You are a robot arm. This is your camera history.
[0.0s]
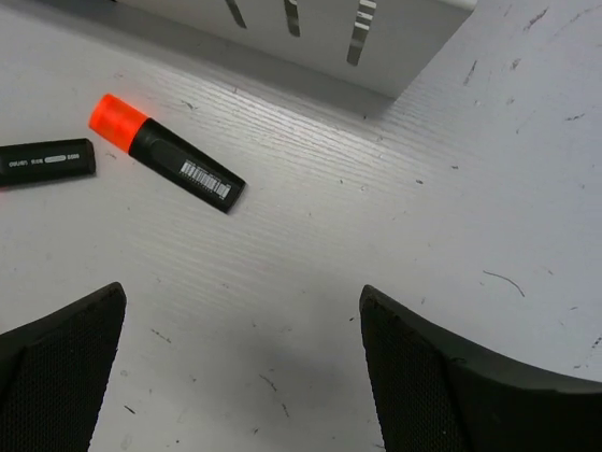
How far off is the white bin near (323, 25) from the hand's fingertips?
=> 123 mm
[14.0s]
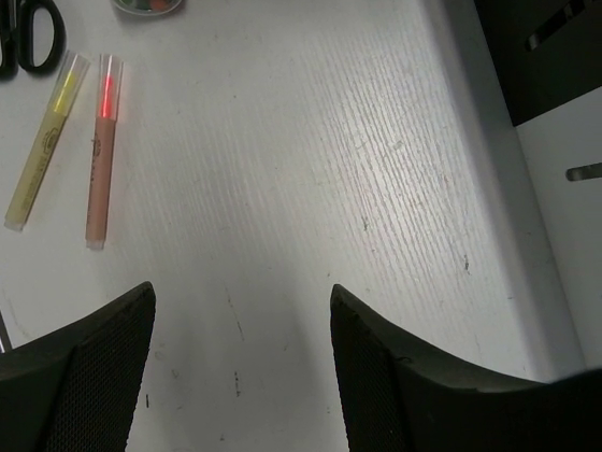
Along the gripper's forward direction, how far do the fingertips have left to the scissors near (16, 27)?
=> 191 mm
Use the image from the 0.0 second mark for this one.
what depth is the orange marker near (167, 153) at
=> 260 mm
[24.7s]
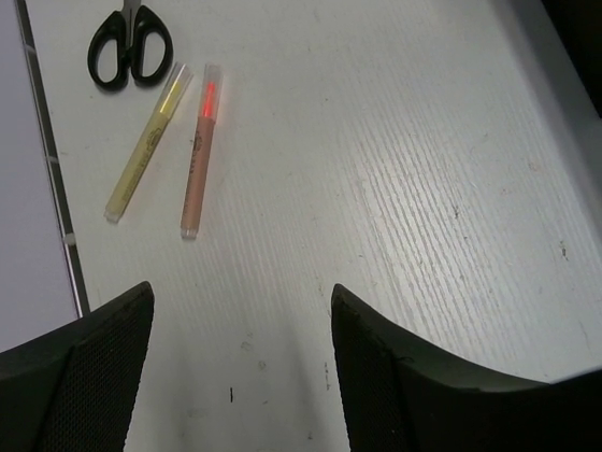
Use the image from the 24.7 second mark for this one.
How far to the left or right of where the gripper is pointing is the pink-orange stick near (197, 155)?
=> 35 mm to the left
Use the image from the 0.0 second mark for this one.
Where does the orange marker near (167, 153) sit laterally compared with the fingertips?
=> 51 mm to the left
